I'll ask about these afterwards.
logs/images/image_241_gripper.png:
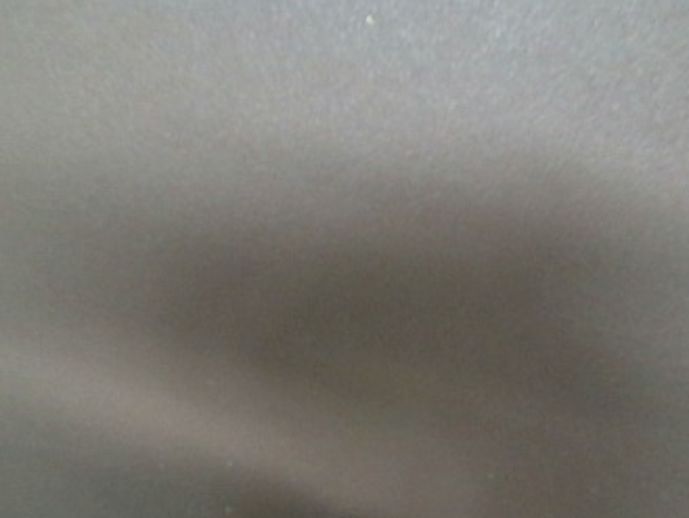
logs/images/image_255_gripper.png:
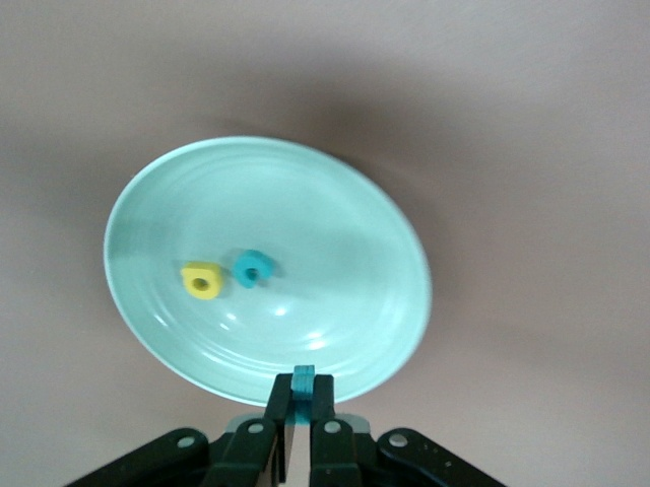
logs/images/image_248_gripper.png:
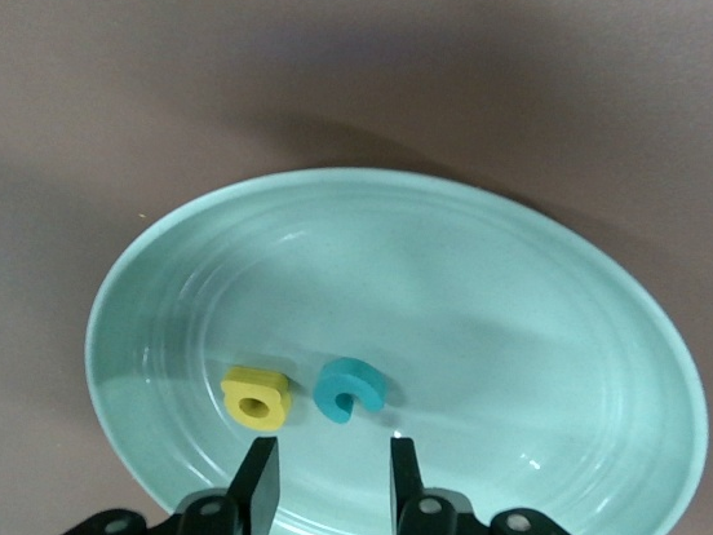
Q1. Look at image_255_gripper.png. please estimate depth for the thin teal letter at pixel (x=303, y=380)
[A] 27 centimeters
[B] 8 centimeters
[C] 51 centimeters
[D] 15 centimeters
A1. [D]

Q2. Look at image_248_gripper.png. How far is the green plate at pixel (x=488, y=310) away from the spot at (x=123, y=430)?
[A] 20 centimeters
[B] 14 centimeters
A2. [B]

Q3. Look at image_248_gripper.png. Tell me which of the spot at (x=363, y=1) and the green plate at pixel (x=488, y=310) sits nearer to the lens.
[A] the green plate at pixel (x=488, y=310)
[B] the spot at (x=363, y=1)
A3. [B]

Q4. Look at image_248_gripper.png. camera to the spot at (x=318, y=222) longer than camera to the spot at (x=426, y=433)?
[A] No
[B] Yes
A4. [A]

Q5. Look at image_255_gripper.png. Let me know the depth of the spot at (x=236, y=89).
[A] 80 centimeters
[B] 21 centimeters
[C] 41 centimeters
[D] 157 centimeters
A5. [B]

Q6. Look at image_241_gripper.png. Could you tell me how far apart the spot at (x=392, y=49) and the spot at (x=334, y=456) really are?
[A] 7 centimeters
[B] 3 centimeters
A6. [A]

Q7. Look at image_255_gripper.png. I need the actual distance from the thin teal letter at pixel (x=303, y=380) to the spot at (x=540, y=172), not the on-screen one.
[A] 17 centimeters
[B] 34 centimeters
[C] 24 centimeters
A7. [A]

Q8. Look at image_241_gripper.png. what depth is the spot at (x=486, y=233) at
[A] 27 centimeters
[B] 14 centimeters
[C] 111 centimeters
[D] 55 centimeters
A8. [B]

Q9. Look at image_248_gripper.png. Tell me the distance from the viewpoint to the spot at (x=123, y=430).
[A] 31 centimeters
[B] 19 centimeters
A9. [B]

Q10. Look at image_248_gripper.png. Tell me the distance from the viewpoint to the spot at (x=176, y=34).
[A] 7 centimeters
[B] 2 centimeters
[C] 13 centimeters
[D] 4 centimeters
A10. [C]

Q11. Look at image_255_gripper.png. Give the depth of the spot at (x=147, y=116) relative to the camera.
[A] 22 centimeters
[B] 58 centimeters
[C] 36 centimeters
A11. [A]

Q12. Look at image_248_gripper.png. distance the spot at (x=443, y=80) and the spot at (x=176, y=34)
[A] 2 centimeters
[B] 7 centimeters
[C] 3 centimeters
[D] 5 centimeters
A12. [B]

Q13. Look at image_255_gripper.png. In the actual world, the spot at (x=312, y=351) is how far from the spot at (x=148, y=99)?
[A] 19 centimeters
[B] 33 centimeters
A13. [A]

